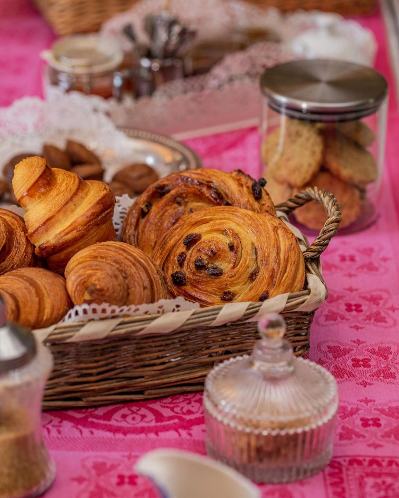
What's the actual width across the glass canister at <325, 137>? about 11.3 centimetres
